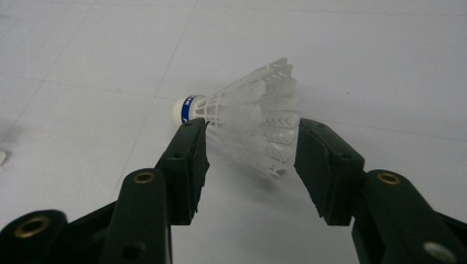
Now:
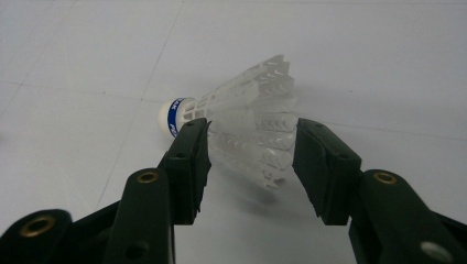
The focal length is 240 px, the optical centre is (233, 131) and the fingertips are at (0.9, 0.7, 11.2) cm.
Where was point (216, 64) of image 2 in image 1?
[225, 65]
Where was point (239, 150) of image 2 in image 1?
[244, 143]
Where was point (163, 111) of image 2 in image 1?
[177, 107]
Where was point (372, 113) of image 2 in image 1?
[369, 113]
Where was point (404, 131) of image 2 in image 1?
[399, 130]
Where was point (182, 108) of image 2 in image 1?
[194, 104]
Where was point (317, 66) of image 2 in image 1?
[318, 69]
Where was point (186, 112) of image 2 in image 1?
[198, 108]
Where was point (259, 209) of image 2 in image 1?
[262, 197]
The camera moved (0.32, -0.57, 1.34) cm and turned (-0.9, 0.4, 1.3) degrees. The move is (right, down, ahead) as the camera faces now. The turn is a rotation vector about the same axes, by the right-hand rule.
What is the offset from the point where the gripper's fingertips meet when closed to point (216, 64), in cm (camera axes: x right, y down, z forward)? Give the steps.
Match in image 1: (225, 65)
Lens distortion: small
Corrected for the turn = (225, 65) rotated by (0.9, -0.4, -1.3) degrees = (222, 61)
Disparity in x = 222 − 216 = 6 px, too small to triangulate
Depth by eye ≈ 17.6 cm
Right of the camera = (x − centre x) × depth / focal length = (216 − 233) × 17.6 / 240 = -1.2 cm
Down from the camera = (y − centre y) × depth / focal length = (64 − 131) × 17.6 / 240 = -4.9 cm
Offset = (right, down, depth) − fingertips = (-1.2, -4.9, 17.6) − (0.9, 0.7, 11.2) = (-2.1, -5.6, 6.4) cm
Between the fingers? no
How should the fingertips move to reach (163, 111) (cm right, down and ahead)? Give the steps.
Match in image 1: (177, 107)
Lens distortion: small
Corrected for the turn = (177, 107) rotated by (0.9, -0.4, -1.3) degrees = (175, 104)
Disparity in x = 175 − 163 = 12 px
Pixels from centre = 175 − 233 = -58 px
Depth = (focal length × move right − pixels from centre × move ahead) / disparity = (240 × 0.32 − (-58) × 1.34) / 12 = (76.8 − (-77.72)) / 12 = 154.52 / 12 = 12.9 cm
Right of the camera = (x − centre x) × depth / focal length = (163 − 233) × 12.9 / 240 = -3.8 cm
Down from the camera = (y − centre y) × depth / focal length = (111 − 131) × 12.9 / 240 = -1.1 cm
Offset = (right, down, depth) − fingertips = (-3.8, -1.1, 12.9) − (0.9, 0.7, 11.2) = (-4.7, -1.8, 1.7) cm
Between the fingers? no
